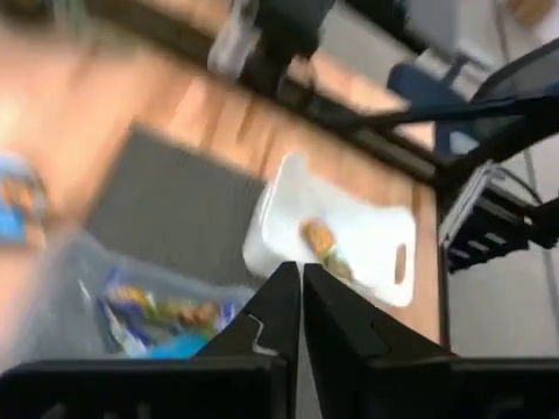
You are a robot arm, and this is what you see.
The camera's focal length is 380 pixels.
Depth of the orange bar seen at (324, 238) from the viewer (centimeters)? 48.8 centimeters.
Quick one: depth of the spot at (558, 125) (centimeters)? 51.3 centimeters.
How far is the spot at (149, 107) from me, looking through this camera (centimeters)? 48.4 centimeters.
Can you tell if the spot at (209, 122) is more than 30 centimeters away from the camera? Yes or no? Yes.
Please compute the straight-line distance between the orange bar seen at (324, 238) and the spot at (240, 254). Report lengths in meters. 0.112 meters.
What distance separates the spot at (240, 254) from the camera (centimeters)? 45.0 centimeters.
